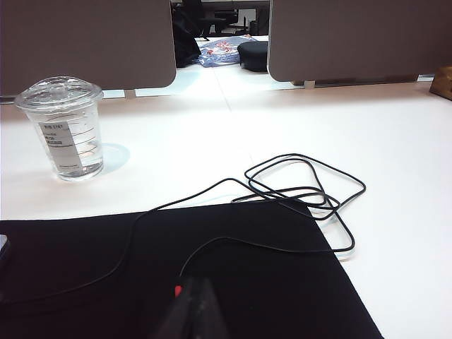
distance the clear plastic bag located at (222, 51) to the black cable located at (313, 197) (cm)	72
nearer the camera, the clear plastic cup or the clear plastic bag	clear plastic cup
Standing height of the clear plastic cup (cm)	11
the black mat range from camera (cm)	26
